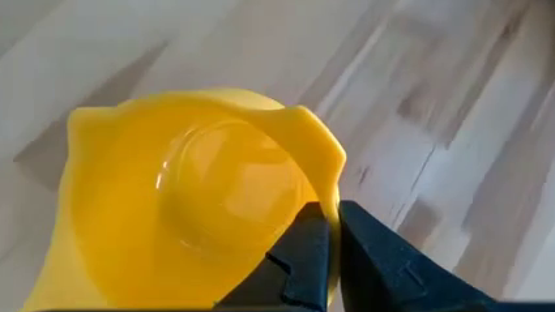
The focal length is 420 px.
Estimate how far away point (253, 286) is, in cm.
6.3
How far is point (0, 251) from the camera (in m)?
0.24
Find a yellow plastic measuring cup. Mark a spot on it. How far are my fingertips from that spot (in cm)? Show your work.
Where the fingertips would meet: pixel (333, 219), depth ≈ 10.9 cm
Yellow plastic measuring cup: pixel (199, 166), depth ≈ 13.3 cm
Forward = object depth - fingertip depth = 13.3 - 10.9 = 2.4 cm
Right of the fingertips ≈ -4.0 cm
Down from the fingertips ≈ -1.2 cm
Total distance = √(forward² + right² + down²) = √(2.4² + (-4.0)² + (-1.2)²) = 4.8 cm
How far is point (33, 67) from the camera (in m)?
0.26
